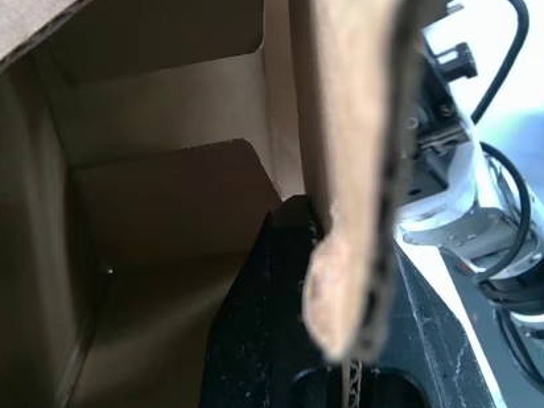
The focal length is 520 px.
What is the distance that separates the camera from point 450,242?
0.283 m

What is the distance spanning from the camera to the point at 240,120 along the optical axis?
6.25 inches

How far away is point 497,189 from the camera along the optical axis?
0.904ft

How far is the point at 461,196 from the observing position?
0.251 metres

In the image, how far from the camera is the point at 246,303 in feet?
0.234

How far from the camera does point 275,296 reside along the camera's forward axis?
0.072 m

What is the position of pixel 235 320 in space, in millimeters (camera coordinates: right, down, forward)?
(-5, 15, 70)

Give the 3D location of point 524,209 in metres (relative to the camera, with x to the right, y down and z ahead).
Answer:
(0.138, 0.003, 0.286)

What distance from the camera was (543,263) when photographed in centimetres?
30.2

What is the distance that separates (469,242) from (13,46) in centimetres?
27.1

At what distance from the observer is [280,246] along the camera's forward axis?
7.8cm

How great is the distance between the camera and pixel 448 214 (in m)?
0.261

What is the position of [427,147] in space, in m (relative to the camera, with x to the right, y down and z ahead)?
(0.065, -0.024, 0.219)
